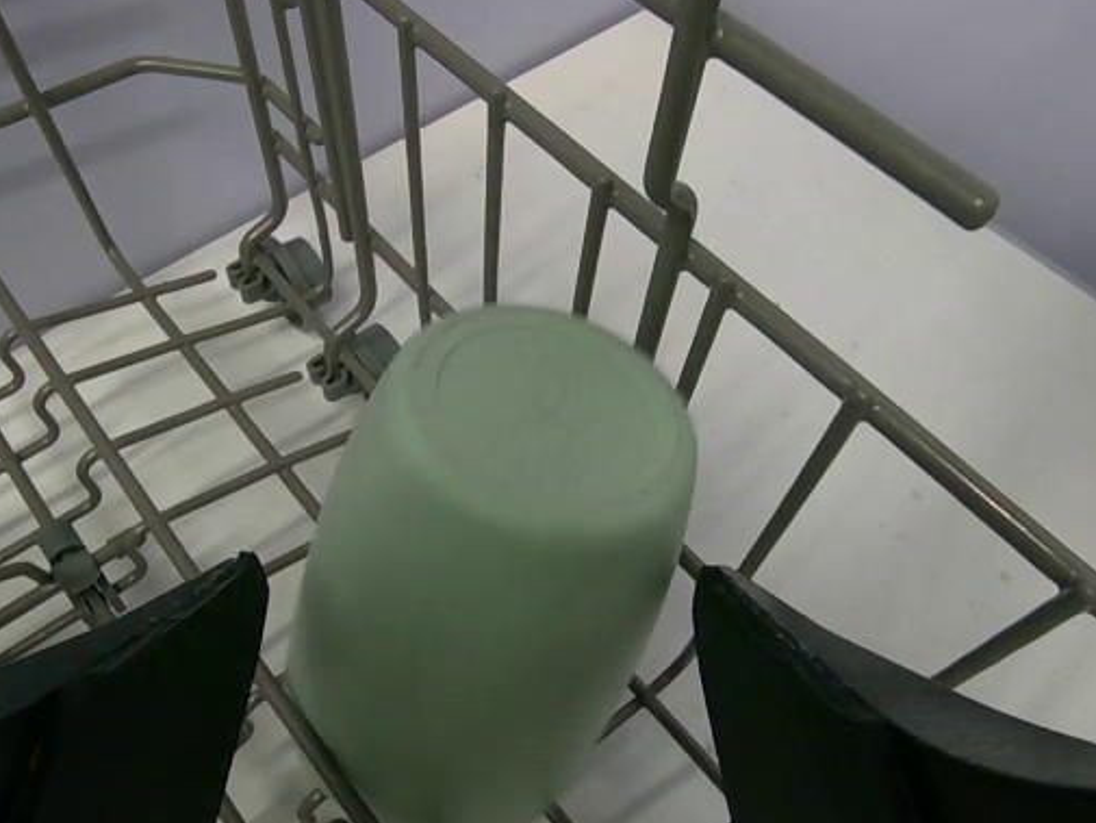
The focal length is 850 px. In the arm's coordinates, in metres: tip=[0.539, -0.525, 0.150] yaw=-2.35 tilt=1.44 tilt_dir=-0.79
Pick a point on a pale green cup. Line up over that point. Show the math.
Pale green cup: pixel (493, 561)
Going straight down, the gripper lands at: (477, 581)
Gap right in the image ≈ 0.002 m
Gap up in the image ≈ -0.006 m (measured parallel to the ground, though from here the point appears above the landing spot)
Image right, in the arm's axes = (cos(yaw), sin(yaw)) = (cos(-2.35), sin(-2.35)) = (-0.703, -0.711)
Image up, in the arm's axes = (-sin(yaw), cos(yaw)) = (0.711, -0.703)
Move = gap right · image right + gap up · image up = 0.002 · (-0.703, -0.711) + (-0.006) · (0.711, -0.703) = (-0.006, 0.003) m
New position = tip + move = (0.539, -0.525) + (-0.006, 0.003) = (0.533, -0.522) m
Length of the move = √((-0.006)² + 0.003²) = 0.007 m
Lined up already (within 0.02 m)? 0.007 < 0.02, so yes
